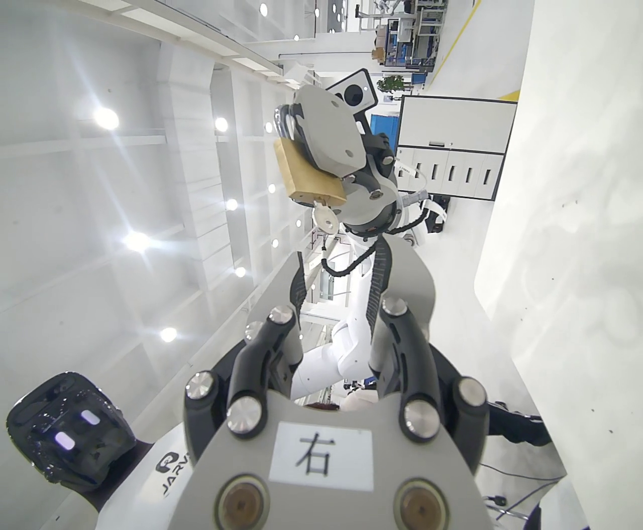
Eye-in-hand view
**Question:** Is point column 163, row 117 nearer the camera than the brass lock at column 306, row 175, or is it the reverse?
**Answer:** the brass lock at column 306, row 175

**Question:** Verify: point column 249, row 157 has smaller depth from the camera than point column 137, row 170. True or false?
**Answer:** false

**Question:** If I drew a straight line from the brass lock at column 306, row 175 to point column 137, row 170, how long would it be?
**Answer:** 3.79 m

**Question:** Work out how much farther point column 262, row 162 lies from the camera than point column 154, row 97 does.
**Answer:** 1.91 m

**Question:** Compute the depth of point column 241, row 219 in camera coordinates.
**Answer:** 4.47 m

